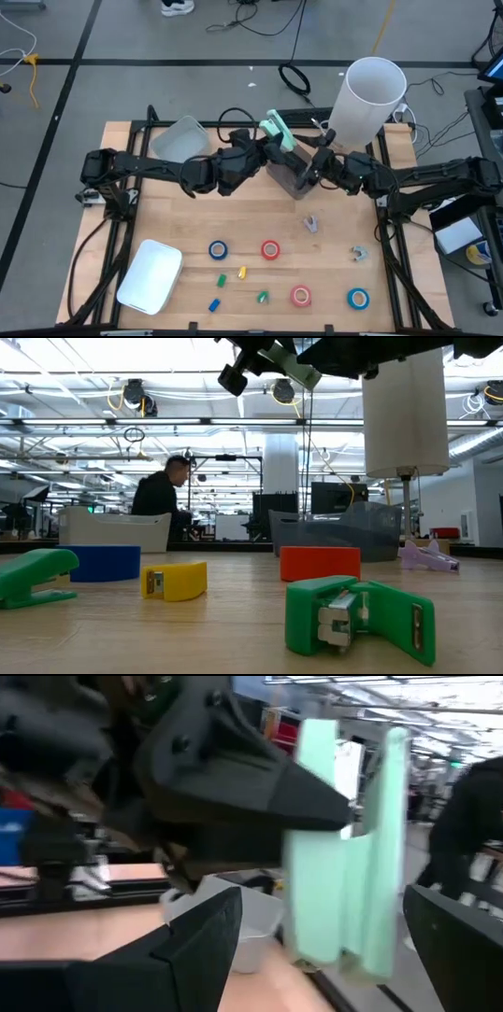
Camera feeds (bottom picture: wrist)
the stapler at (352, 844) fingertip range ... 2.6 centimetres
